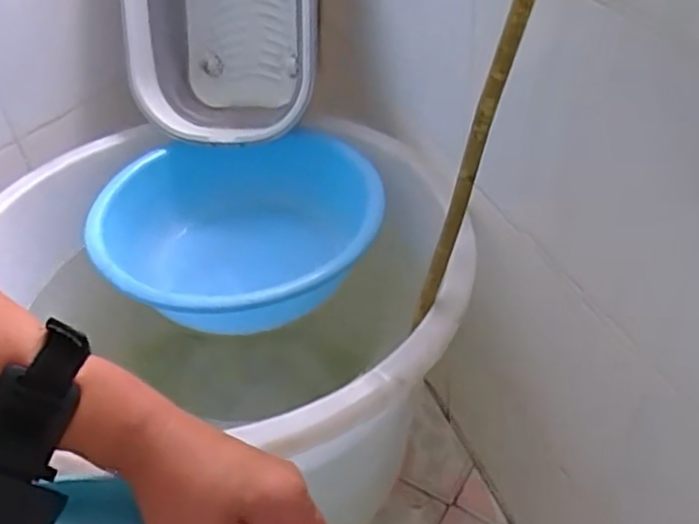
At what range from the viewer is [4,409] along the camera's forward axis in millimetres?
318

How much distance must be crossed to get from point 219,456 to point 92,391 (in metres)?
0.070

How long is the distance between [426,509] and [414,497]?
0.023m

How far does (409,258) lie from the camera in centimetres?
87.0

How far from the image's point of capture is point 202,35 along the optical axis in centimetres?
99.5

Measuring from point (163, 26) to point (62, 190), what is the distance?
25.8cm

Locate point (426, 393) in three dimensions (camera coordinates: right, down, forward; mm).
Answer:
(127, 219, 1127)

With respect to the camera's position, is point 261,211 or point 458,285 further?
point 261,211

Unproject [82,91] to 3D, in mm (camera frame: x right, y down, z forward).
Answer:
(-341, -217, 868)

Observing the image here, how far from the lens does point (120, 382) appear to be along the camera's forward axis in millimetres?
345

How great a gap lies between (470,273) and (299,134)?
0.356 metres

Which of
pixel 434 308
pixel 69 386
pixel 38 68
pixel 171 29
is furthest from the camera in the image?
pixel 171 29

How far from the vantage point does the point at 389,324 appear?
0.881 meters

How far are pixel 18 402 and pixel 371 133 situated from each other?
64.2 cm

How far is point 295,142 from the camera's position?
0.897m

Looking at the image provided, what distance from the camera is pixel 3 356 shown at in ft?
1.039

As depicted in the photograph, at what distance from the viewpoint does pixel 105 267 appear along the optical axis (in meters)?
0.725

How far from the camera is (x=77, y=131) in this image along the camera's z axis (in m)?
0.879

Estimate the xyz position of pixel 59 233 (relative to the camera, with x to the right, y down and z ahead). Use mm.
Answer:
(-395, -39, 929)

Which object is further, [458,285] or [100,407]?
[458,285]

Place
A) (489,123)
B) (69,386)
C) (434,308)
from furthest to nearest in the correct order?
(434,308) → (489,123) → (69,386)

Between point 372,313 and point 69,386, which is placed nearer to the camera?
point 69,386

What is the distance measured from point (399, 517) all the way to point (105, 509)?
26.32 inches
